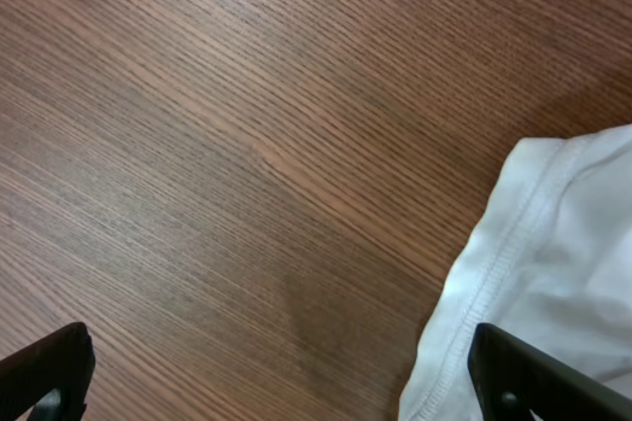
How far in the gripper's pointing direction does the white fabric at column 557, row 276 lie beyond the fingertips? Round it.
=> roughly 2 in
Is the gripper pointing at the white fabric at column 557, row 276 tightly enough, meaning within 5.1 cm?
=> no
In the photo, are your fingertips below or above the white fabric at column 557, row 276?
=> below
